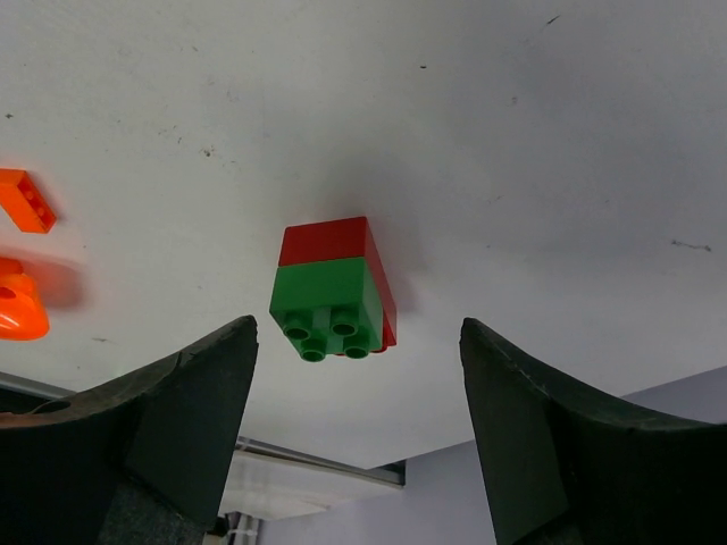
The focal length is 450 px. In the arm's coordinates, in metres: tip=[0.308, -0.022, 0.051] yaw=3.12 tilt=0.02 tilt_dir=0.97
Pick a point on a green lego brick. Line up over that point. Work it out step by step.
Green lego brick: at (326, 309)
Spot straight below the gripper: (356, 325)
Offset right in the picture ≈ -0.010 m
Offset up in the picture ≈ 0.006 m
Picture right, in the arm's axes = (cos(yaw), sin(yaw)) = (cos(3.12), sin(3.12)) = (-1.000, 0.022)
Picture up, in the arm's axes = (-sin(yaw), cos(yaw)) = (-0.022, -1.000)
Move = offset right · picture right + offset up · picture up = -0.010 · (-1.000, 0.022) + 0.006 · (-0.022, -1.000) = (0.010, -0.006) m
Target = tip + move = (0.308, -0.022) + (0.010, -0.006) = (0.318, -0.028) m
Distance to move = √(0.010² + (-0.006)²) = 0.012 m
Lined up before the move (within 0.02 m)? 0.012 < 0.02, so yes
